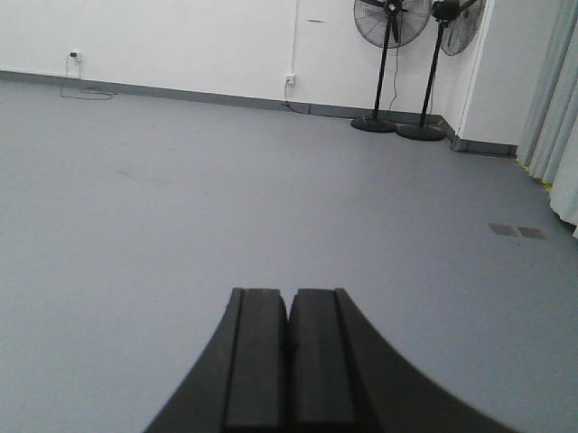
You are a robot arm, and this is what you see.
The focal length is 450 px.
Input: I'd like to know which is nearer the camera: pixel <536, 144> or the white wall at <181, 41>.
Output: pixel <536, 144>
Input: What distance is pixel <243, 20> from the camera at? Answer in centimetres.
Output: ~382.4 centimetres
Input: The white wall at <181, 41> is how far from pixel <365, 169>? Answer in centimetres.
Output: ~218.7 centimetres
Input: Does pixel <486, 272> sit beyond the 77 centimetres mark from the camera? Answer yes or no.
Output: yes
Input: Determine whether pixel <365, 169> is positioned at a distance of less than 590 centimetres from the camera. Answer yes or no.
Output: yes
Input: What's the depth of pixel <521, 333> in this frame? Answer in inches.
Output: ~58.8 inches
